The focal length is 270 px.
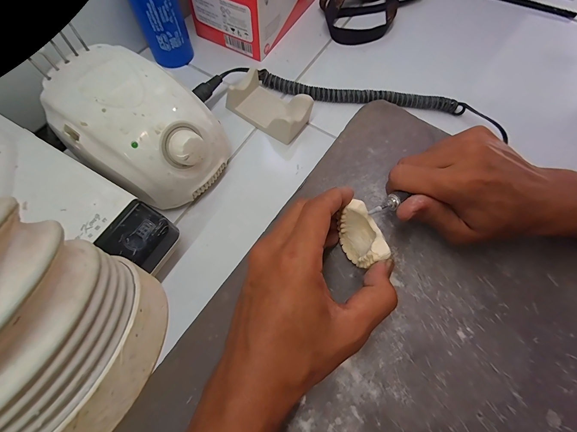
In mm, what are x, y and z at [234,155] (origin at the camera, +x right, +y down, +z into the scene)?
(-60, -67, 298)

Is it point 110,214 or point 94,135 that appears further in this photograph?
point 94,135

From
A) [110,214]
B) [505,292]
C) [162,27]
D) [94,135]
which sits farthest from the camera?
[162,27]

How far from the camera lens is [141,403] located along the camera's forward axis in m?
0.204

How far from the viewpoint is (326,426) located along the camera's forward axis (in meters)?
0.202

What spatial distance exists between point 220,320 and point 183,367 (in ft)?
0.143

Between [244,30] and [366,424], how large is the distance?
0.412m

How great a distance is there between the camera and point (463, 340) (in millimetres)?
228

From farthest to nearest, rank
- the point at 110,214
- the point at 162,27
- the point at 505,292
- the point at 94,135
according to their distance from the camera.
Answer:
1. the point at 162,27
2. the point at 505,292
3. the point at 94,135
4. the point at 110,214

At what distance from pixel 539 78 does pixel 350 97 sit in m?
0.410

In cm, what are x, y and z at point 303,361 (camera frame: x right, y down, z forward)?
(0.9, 8.8, 16.4)

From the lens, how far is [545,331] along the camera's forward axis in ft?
0.768

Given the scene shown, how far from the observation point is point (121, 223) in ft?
0.617

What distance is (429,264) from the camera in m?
0.253

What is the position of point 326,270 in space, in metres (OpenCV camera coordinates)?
(0.035, 0.050, 0.247)

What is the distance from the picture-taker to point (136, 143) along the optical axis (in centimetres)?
21.4

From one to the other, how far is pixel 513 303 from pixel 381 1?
44.5 cm

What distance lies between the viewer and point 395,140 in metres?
0.306

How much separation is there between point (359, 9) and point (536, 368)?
1.580 ft

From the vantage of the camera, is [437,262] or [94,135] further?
[437,262]

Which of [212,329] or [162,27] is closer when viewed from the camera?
[212,329]

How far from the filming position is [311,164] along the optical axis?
0.958ft

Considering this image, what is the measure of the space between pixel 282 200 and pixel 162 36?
0.232 metres
